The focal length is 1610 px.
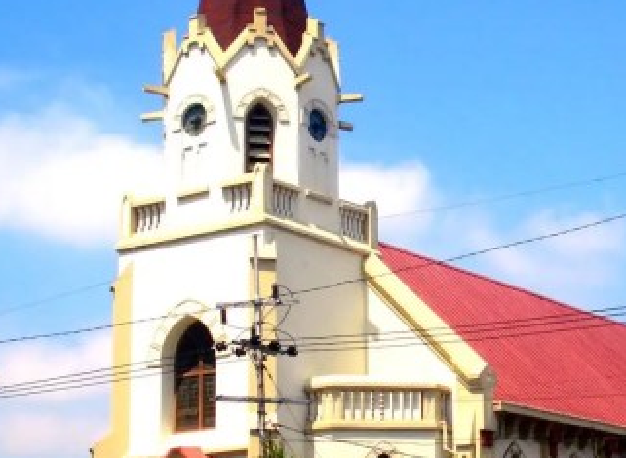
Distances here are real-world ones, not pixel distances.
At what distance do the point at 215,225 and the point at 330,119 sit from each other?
4.38 metres

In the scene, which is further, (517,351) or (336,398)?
(517,351)

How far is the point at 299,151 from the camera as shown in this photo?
1505 inches

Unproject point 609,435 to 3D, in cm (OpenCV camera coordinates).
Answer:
(774, 539, 4161)

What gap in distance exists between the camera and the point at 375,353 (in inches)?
1532

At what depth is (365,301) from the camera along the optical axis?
129 feet

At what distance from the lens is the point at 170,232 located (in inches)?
1494

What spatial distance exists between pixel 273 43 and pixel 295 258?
517 centimetres

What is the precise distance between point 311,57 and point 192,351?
300 inches

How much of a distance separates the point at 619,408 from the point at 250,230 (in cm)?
1325

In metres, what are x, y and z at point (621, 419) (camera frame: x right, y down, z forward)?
(8.33, 5.16, 43.10)

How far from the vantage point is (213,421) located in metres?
36.6

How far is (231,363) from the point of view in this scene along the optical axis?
35.9 metres

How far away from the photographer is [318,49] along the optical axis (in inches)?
1546

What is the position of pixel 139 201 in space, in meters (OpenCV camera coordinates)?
(-4.18, -0.65, 39.09)

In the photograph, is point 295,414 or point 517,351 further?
point 517,351

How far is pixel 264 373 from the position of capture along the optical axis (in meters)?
34.8

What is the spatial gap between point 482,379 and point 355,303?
437cm

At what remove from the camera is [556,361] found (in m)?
43.9

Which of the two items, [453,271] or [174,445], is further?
[453,271]

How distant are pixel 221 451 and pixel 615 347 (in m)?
18.0
